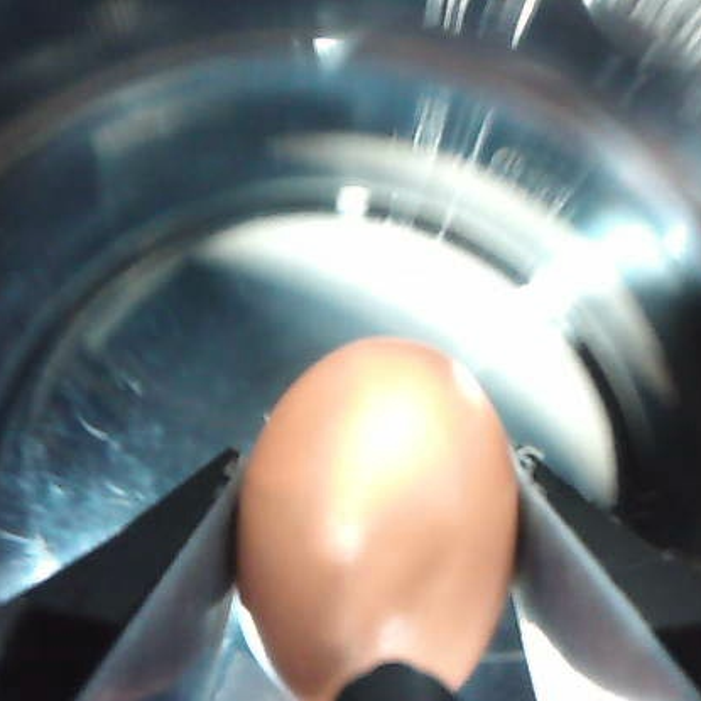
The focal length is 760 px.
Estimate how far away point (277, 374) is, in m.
0.173
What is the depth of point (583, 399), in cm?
17.3
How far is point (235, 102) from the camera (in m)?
0.157
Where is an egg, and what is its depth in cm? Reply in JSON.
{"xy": [377, 516], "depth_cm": 9.8}
